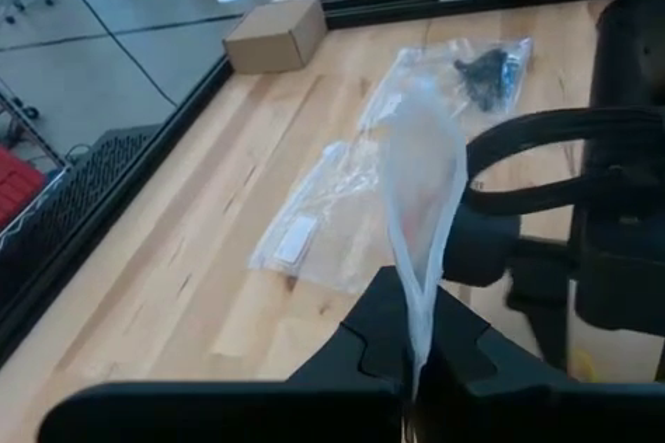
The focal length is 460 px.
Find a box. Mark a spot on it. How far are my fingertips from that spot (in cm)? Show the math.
Where the fingertips would meet: pixel (402, 292), depth ≈ 11.0 cm
Box: pixel (274, 41), depth ≈ 57.6 cm
Ahead = object depth - fingertip depth = 57.6 - 11.0 = 46.6 cm
Right of the fingertips ≈ -11.9 cm
Down from the fingertips ≈ -23.7 cm
Total distance = √(ahead² + right² + down²) = √(46.6² + (-11.9)² + (-23.7)²) = 53.6 cm
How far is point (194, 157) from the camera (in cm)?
51.2
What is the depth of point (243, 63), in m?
0.612
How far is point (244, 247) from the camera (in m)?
0.391
